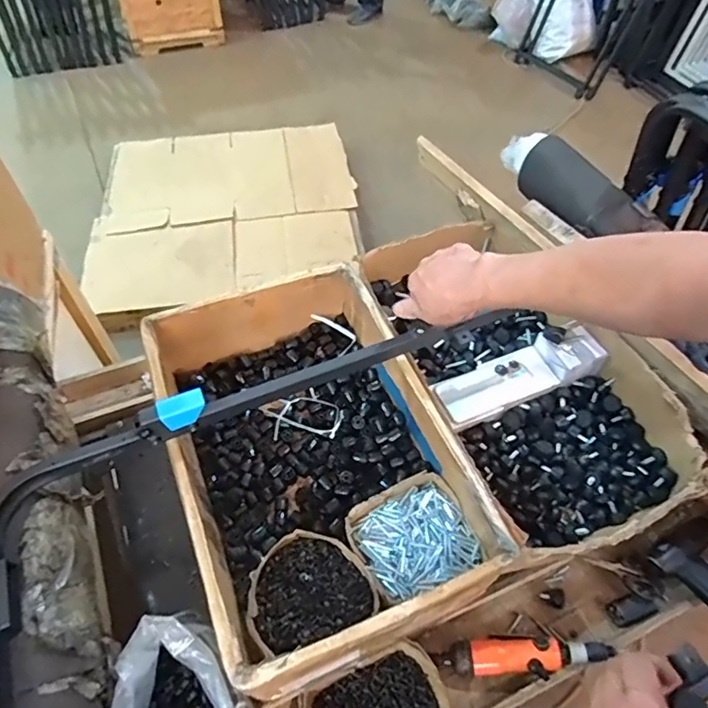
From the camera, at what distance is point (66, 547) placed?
2.008 ft

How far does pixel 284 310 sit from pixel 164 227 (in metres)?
1.362

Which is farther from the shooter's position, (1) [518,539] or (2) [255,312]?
(2) [255,312]

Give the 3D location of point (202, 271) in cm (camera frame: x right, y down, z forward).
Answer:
(-53.9, -29.5, 188.1)

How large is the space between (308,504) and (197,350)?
0.320 metres

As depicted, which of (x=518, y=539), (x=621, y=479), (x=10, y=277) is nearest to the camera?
(x=518, y=539)

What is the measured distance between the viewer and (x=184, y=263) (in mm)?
1877

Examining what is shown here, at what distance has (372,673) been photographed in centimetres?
68.6

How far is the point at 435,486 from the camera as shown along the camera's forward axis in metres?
0.752

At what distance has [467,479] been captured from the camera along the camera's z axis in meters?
0.660

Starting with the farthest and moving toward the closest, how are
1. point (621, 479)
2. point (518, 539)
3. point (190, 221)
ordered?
point (190, 221), point (621, 479), point (518, 539)

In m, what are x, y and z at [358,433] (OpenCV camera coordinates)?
(0.008, 0.127, 0.843)

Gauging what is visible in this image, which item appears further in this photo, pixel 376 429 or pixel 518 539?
pixel 376 429

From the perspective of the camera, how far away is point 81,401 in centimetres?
96.8

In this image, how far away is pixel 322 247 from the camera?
6.478 ft

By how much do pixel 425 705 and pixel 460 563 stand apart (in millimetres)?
172

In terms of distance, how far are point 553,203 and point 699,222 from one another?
0.339 meters

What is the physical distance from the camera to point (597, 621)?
768 millimetres

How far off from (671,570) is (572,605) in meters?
0.150

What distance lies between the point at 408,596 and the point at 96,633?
361 mm

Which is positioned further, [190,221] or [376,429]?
[190,221]

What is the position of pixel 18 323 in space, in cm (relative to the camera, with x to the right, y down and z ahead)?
(-50.7, -4.6, 80.0)

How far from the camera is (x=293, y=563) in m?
0.700
